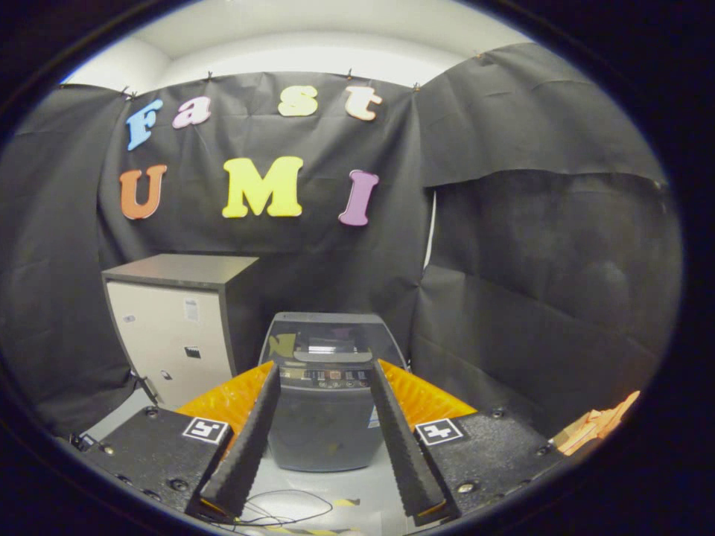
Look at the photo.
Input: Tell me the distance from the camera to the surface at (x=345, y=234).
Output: About 107.5cm.
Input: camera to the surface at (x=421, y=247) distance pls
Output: About 109.3cm.
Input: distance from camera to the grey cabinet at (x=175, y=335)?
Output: About 39.1cm.
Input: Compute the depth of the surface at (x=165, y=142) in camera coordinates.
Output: About 74.1cm.
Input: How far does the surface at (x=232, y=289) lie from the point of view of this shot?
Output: About 44.9cm.
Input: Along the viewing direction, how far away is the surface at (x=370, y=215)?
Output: About 109.6cm.
